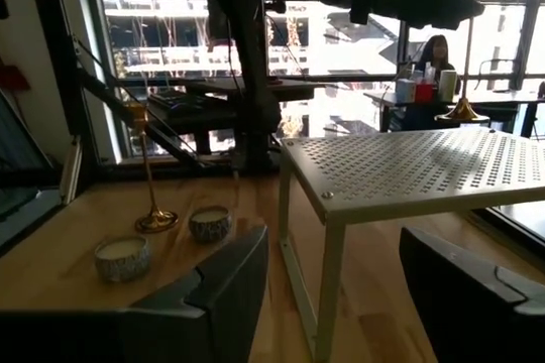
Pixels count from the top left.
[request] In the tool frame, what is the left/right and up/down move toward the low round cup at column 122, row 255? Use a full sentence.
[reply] It's 24.1 centimeters left and 16.8 centimeters down in the gripper's frame.
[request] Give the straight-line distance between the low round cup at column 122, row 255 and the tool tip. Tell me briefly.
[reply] About 38.3 centimeters straight-line.
